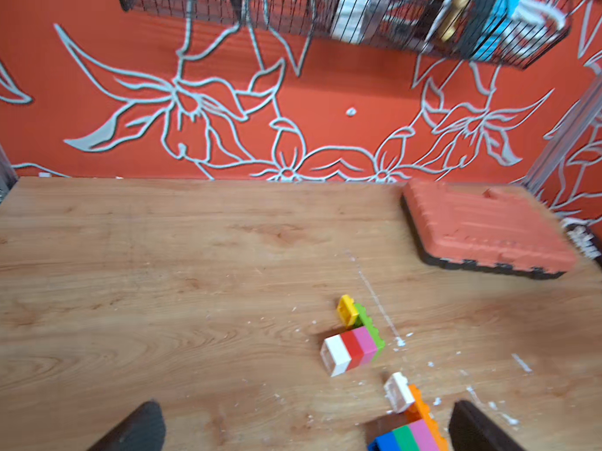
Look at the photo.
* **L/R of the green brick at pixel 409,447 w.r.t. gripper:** right
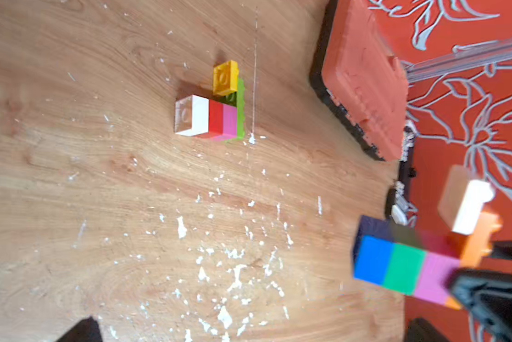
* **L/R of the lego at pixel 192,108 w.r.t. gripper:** left
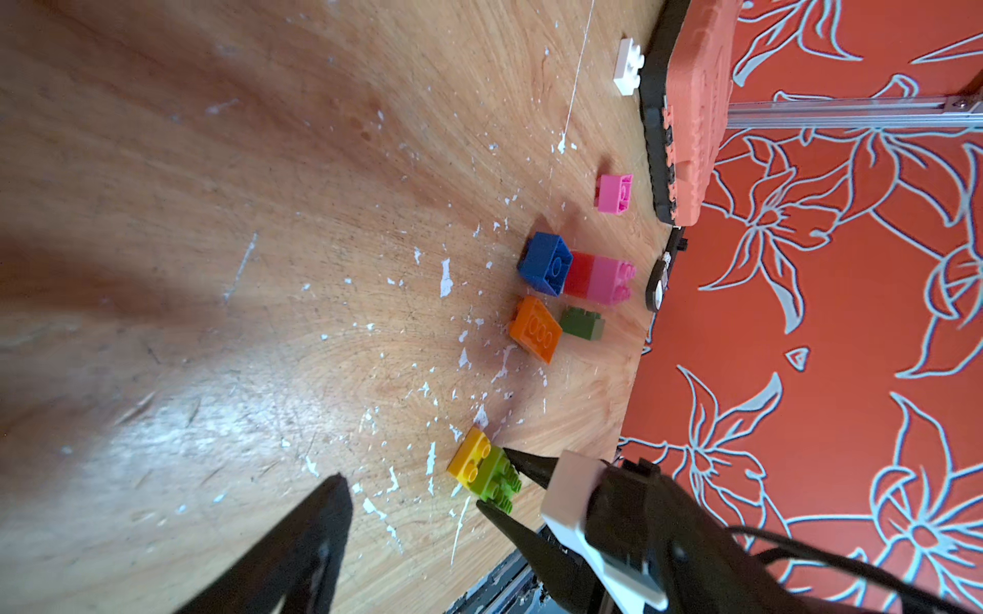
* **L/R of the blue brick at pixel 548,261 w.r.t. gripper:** right
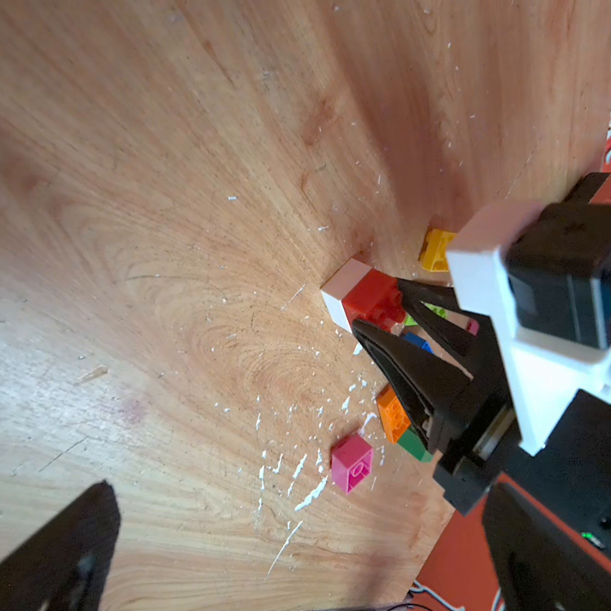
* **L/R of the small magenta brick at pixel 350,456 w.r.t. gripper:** right
